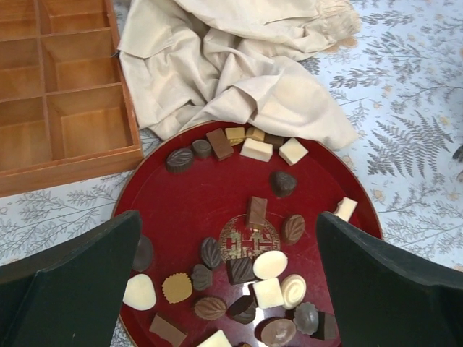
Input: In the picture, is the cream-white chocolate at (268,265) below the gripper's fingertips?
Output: yes
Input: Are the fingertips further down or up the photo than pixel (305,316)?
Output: up
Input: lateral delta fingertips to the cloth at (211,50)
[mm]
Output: 26 mm left
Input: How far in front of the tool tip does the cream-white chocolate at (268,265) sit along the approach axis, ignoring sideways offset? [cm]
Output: 5.9 cm
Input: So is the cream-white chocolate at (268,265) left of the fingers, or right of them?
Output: right
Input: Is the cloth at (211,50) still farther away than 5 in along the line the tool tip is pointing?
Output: yes
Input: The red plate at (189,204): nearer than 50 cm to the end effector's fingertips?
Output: yes
